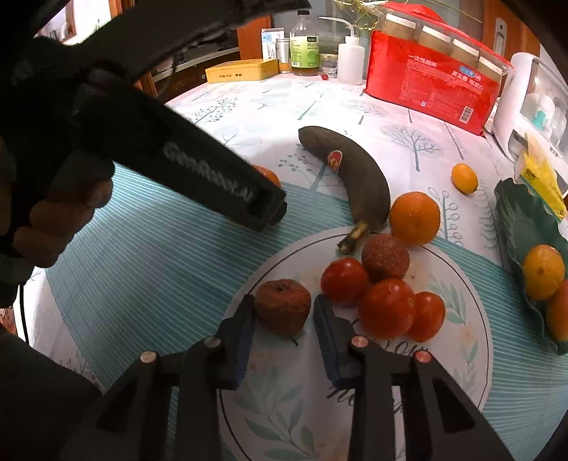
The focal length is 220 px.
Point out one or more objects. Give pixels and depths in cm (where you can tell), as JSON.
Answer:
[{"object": "white round plate", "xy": [472, 319]}, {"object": "wrinkled brown round fruit", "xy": [282, 306], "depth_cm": 10.3}]

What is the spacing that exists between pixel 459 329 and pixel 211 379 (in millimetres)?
158

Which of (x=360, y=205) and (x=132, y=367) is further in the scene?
(x=360, y=205)

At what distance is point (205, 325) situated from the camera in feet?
0.41

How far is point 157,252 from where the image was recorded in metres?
0.16

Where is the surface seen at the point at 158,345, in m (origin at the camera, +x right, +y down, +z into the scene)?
(-0.084, 0.068, 0.115)

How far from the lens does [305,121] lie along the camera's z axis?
261 millimetres

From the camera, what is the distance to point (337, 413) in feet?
0.30

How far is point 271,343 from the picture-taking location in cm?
11.7

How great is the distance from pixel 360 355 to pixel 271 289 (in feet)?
0.18

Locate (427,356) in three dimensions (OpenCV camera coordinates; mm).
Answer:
(55, 43, 62)

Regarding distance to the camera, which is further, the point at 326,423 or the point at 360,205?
the point at 360,205

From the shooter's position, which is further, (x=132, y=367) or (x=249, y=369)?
(x=249, y=369)

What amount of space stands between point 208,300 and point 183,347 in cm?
3.6

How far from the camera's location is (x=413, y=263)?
140 millimetres

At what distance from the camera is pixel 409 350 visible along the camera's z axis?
107 millimetres

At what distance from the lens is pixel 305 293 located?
109 mm

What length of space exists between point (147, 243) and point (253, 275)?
10.2 cm
